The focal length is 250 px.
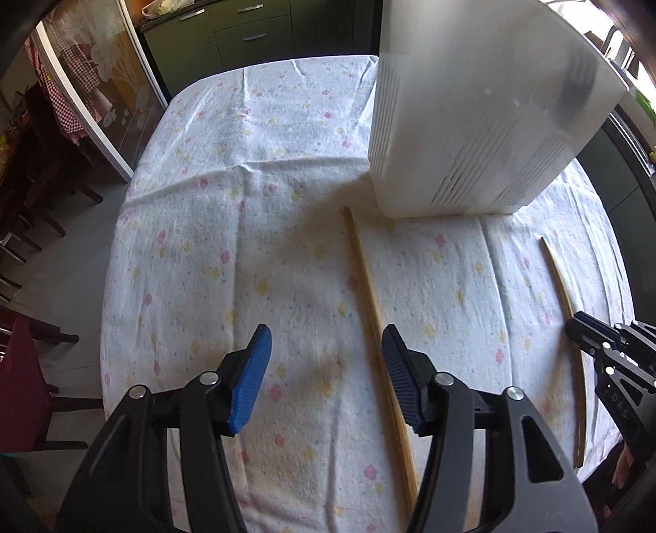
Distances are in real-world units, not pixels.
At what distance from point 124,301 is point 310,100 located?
25.7 cm

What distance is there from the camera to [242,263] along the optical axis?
0.158 metres

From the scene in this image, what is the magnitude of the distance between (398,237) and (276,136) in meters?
0.140

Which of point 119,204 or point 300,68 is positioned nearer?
point 300,68

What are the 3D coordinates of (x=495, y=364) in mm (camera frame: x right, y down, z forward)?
(112, 63, 131)

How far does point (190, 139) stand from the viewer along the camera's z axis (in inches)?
8.17

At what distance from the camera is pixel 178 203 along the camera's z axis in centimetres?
17.8

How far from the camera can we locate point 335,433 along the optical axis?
0.121 meters

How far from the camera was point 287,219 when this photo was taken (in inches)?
6.66

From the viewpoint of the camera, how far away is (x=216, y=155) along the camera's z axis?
0.639 ft

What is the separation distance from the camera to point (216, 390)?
0.071 metres

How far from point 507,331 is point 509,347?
11 millimetres

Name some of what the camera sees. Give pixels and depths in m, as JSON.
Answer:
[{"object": "white utensil holder", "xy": [471, 122], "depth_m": 0.085}, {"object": "worktop", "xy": [204, 204], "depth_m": 0.175}]

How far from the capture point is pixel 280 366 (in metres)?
0.136

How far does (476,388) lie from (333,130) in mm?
230

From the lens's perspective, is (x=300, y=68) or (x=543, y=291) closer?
(x=543, y=291)

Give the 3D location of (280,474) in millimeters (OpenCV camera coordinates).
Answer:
(-27, 122, 111)

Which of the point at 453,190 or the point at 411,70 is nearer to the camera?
the point at 411,70
